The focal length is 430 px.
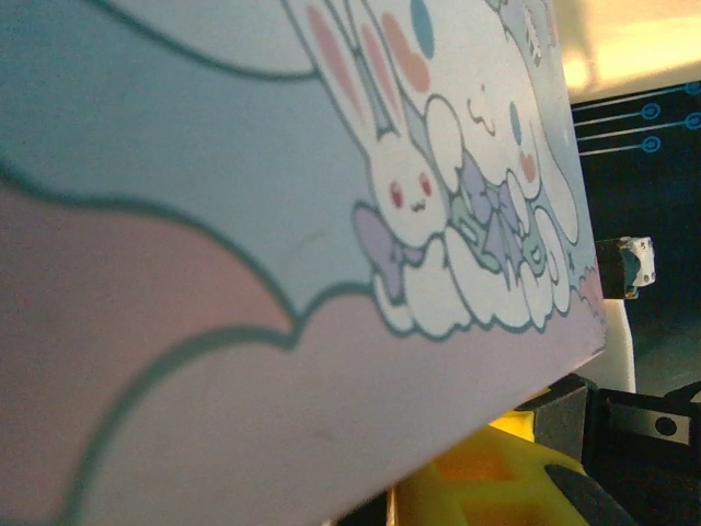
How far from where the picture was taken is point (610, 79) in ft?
1.069

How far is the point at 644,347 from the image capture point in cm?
50.3

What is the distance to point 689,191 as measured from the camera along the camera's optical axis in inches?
18.28

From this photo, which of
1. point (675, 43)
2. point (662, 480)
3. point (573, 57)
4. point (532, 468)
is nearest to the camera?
point (532, 468)

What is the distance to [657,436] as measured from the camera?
5.72 inches

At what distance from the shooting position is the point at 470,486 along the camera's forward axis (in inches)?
2.26

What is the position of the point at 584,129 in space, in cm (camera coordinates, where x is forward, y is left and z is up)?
(51.8, -28.7, 16.2)

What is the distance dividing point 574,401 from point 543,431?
22 millimetres

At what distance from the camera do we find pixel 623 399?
0.516ft

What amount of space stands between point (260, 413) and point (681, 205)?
1.899 ft

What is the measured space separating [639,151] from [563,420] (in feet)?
1.583

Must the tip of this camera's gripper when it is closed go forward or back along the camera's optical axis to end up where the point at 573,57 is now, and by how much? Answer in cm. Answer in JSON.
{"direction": "forward", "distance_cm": 22.8}

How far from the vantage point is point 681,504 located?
13.1 centimetres

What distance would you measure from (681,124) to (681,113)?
0.012 meters

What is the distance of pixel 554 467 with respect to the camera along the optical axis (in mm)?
61

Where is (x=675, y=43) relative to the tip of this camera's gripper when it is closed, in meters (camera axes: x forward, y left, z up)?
(0.194, -0.220, 0.183)

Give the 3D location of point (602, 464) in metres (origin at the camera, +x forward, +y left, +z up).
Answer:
(0.153, -0.092, -0.073)

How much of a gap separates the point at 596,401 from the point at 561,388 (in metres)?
0.030

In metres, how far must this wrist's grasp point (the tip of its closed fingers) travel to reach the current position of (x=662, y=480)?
0.117

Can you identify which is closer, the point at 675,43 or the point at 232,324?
the point at 232,324

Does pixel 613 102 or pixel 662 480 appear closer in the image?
pixel 662 480

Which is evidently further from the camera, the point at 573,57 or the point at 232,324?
the point at 573,57

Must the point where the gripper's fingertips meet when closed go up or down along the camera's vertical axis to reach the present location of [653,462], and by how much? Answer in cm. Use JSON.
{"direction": "down", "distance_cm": 3.4}

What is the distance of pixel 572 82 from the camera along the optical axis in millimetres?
338

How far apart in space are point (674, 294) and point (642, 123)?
199 millimetres

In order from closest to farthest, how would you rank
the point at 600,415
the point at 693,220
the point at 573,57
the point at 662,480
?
the point at 662,480 → the point at 600,415 → the point at 573,57 → the point at 693,220

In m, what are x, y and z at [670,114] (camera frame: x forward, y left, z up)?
(0.466, -0.354, 0.163)
